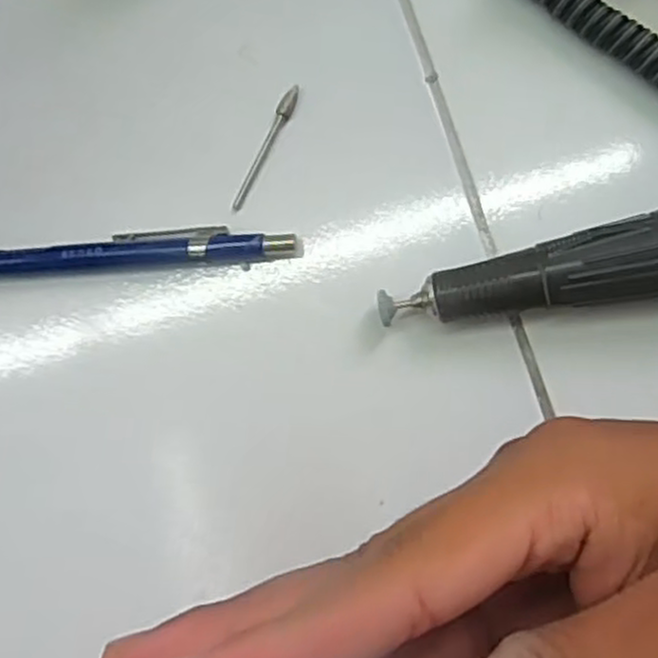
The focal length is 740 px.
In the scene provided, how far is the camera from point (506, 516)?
0.478 feet

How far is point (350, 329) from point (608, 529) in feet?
0.370

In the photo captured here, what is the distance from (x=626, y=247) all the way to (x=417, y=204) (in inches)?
2.88

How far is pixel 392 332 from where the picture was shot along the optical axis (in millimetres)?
237

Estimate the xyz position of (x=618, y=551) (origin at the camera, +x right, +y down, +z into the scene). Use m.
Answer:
(0.059, 0.045, 0.148)

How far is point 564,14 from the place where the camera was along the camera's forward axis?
226 millimetres

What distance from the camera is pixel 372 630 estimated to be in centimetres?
13.6

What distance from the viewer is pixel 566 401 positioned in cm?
22.6

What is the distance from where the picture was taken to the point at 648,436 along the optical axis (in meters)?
0.157

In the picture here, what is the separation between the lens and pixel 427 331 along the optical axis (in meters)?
0.235

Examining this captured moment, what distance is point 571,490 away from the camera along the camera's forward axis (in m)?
0.147

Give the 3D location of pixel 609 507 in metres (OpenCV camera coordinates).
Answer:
(0.057, 0.036, 0.146)

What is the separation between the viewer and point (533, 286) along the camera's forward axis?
0.696 feet

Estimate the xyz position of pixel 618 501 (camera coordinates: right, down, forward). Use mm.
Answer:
(59, 34, 146)

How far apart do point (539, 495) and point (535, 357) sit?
3.53 inches
